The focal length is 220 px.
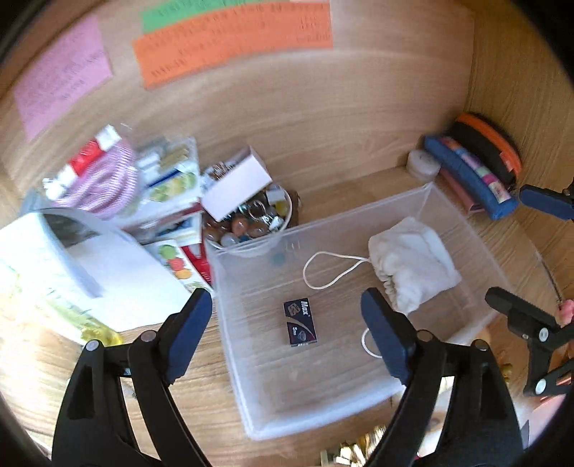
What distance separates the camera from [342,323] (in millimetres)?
206

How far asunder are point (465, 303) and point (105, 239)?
0.337m

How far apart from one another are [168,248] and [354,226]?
0.576 feet

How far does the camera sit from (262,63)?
0.536 feet

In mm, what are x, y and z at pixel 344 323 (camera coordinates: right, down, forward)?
(58, 91, 205)

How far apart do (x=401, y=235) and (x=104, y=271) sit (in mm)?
272

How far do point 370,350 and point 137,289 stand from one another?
0.227 m

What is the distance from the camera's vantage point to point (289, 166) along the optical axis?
261 millimetres

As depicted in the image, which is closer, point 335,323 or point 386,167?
point 335,323

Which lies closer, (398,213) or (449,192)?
(398,213)

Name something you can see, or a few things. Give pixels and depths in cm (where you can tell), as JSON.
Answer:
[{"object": "clear plastic bin", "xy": [251, 406]}, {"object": "small dark blue box", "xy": [300, 322], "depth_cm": 20.6}, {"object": "white drawstring pouch", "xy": [416, 262], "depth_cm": 17.5}]

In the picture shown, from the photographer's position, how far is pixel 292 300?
22.8cm

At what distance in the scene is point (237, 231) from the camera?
222 mm

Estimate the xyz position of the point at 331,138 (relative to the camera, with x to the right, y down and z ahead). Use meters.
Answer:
(0.054, -0.119, 0.252)

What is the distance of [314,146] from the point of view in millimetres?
251

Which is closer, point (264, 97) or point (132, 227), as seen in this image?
point (132, 227)

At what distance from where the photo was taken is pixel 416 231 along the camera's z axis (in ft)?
0.664

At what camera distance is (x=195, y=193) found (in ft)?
0.497
